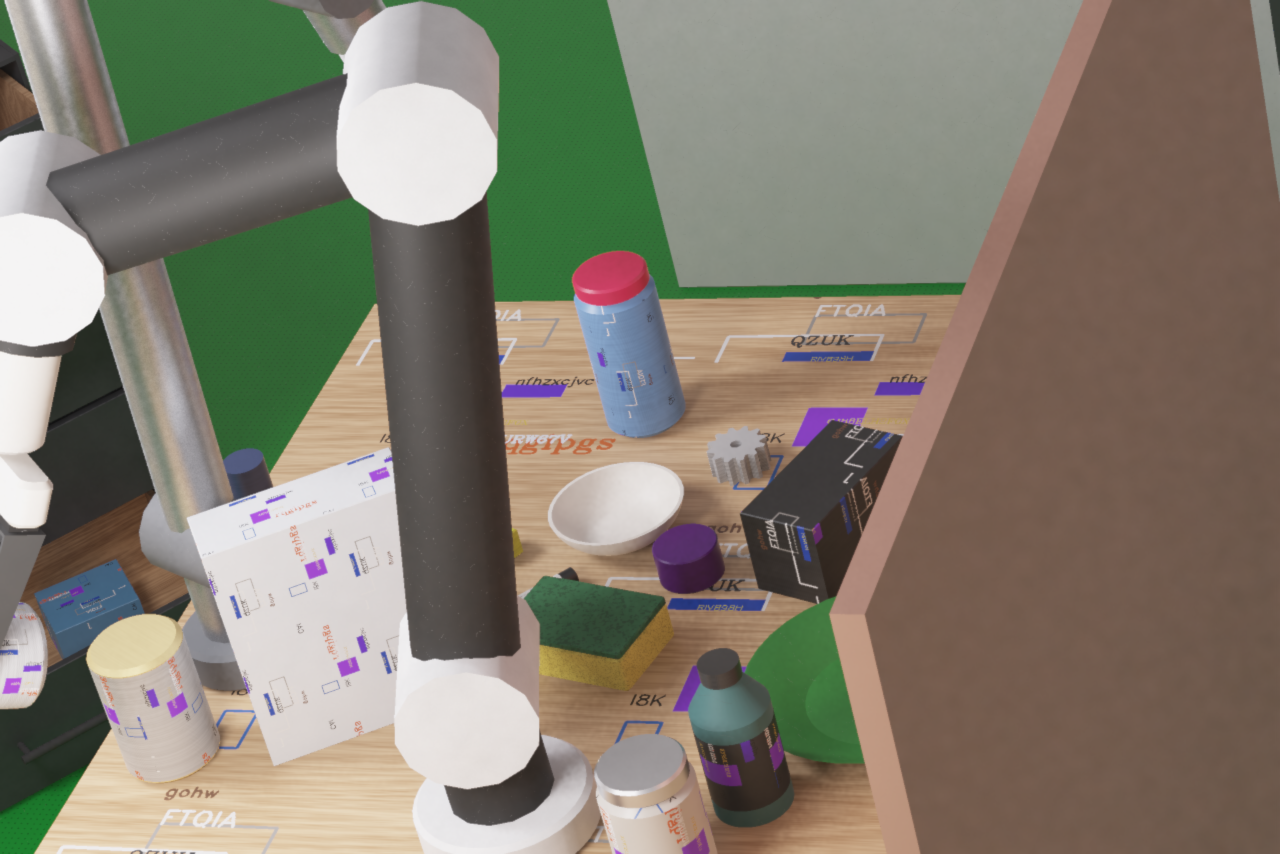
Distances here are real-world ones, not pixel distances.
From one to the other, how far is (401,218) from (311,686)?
0.553 meters

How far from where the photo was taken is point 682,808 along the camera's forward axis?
258.0cm

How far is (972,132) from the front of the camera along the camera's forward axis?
4.694 meters

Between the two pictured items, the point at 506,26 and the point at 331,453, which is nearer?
the point at 331,453

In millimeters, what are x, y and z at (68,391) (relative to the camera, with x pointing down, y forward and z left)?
(-41, 4450, 665)

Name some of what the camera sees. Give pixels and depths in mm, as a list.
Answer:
- can (153,698): 2829 mm
- gear (739,456): 3027 mm

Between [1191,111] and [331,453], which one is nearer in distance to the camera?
[1191,111]

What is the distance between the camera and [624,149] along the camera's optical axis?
5.311 m

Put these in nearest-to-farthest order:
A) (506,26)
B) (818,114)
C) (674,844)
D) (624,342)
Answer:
(674,844)
(624,342)
(818,114)
(506,26)

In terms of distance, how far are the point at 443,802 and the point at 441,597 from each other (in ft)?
0.687

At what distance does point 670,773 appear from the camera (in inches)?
101.28

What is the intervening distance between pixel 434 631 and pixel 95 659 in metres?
0.353

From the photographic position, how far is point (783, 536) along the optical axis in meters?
2.860

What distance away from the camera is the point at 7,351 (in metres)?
2.524

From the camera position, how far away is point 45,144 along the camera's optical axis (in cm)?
253.9

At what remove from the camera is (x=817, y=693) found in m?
2.788

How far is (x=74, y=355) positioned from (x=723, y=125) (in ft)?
2.930

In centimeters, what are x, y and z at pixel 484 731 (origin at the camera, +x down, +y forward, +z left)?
(20.9, 262.6, 10.7)
